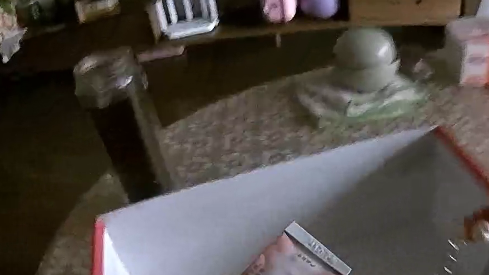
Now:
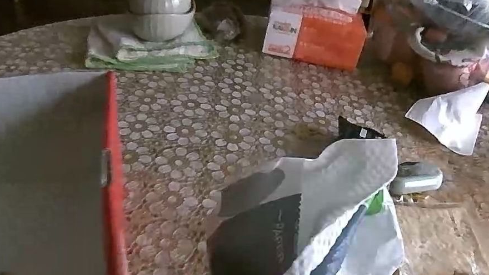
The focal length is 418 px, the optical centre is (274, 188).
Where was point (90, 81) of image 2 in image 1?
[418, 138]
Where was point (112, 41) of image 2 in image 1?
[332, 98]
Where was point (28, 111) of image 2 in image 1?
[362, 176]
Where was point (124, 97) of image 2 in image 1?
hidden
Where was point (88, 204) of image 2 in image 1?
[418, 251]
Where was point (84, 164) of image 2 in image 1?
[402, 216]
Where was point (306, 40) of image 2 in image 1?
out of view
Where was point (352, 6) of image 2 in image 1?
out of view
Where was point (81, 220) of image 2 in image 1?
[420, 266]
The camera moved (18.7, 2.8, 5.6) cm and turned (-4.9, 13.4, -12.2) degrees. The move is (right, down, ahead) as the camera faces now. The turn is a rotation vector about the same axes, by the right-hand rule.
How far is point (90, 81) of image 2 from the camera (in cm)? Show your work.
In image 1: (418, 138)
Lens distortion: too large to triangulate
Estimated depth ≈ 28.0 cm
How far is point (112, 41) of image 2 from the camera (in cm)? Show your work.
In image 1: (332, 98)
Lens distortion: too large to triangulate
Estimated depth ≈ 48.1 cm
